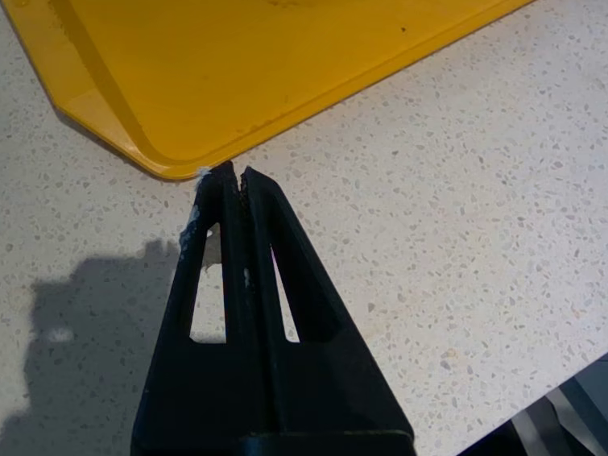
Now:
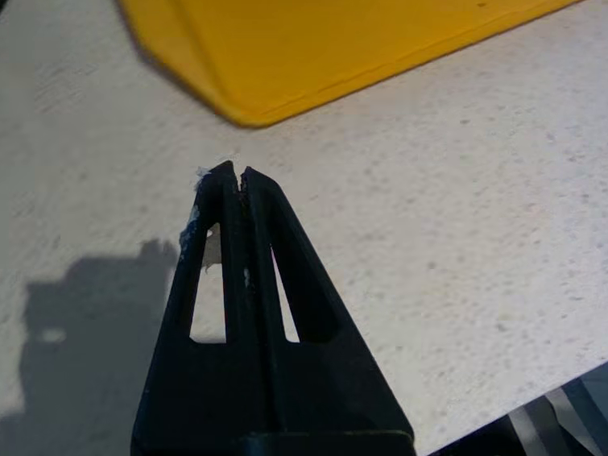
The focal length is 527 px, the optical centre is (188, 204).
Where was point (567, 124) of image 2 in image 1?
[497, 145]
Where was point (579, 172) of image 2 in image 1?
[512, 195]
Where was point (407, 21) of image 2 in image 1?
[328, 53]
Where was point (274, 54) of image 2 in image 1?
[195, 100]
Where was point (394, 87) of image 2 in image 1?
[321, 123]
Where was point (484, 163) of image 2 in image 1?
[416, 195]
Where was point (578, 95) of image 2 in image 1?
[506, 114]
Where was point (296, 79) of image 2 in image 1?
[220, 124]
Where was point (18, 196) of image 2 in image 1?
out of view
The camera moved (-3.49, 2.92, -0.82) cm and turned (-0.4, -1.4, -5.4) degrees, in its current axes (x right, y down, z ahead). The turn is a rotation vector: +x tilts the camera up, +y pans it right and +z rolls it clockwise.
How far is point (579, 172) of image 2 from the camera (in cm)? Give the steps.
In image 1: (512, 195)
Lens distortion: small
Without the rotation = (512, 195) rotated by (0.4, 1.4, 5.4) degrees = (530, 223)
Shift in y = 223 - 172 = 51 px
Pixels from centre = 223 - 204 = 19 px
Depth = (focal length * move down - pixels from centre * move ahead) / shift = (527 * 2.92 - 19 * (-0.82)) / 51 = (1538.84 - (-15.58)) / 51 = 1554.42 / 51 = 30.5 cm
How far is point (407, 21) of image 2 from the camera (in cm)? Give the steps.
In image 1: (328, 53)
Lens distortion: small
Without the rotation = (328, 53) rotated by (0.4, 1.4, 5.4) degrees = (356, 63)
Shift in x = 356 - 407 = -51 px
Pixels from centre = 356 - 188 = 168 px
Depth = (focal length * move right - pixels from centre * move ahead) / shift = (527 * (-3.49) - 168 * (-0.82)) / (-51) = (-1839.23 - (-137.76)) / (-51) = -1701.47 / (-51) = 33.4 cm
